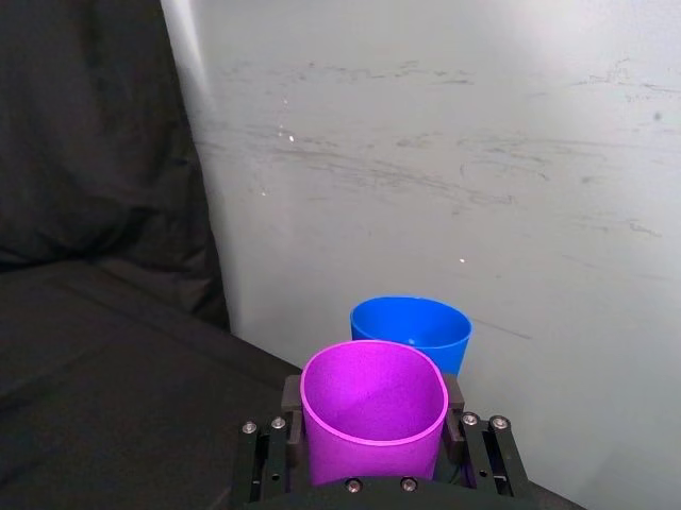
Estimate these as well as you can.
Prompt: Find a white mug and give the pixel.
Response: I can't find the white mug in this picture.

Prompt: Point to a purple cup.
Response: (372, 426)

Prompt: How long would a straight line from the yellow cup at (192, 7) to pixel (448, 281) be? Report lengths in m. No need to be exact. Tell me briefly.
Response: I can't tell, because I don't see any yellow cup.

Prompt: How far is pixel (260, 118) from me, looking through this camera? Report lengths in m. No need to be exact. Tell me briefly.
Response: 0.74 m or so.

